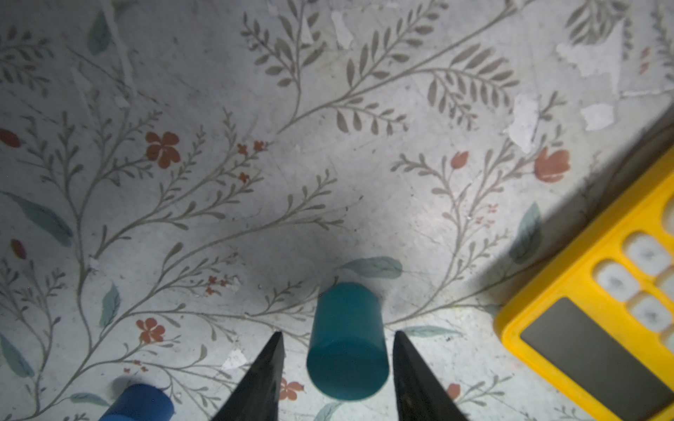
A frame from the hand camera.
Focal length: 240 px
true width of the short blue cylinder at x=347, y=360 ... 2.6 cm
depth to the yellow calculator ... 8.5 cm
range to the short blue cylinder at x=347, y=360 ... 8.0 cm
